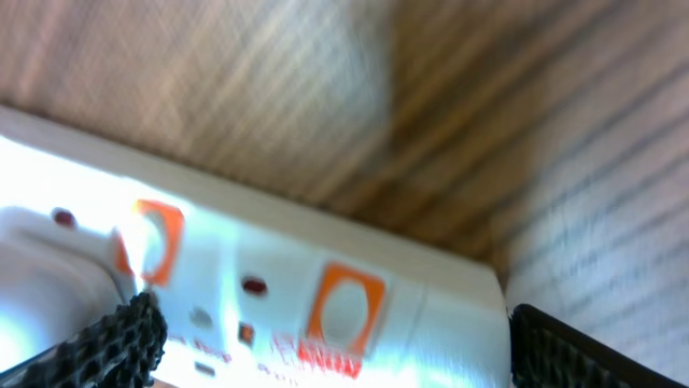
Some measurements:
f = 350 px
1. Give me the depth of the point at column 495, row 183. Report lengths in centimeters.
8.9
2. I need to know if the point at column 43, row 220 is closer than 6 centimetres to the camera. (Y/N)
N
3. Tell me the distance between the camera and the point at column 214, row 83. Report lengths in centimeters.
9.3
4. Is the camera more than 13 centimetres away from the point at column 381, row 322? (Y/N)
N
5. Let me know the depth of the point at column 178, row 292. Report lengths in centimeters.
9.1
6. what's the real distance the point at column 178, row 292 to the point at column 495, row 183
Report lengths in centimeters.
8.7
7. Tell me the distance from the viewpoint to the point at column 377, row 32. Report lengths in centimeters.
8.0
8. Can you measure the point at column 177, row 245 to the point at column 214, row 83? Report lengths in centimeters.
4.3
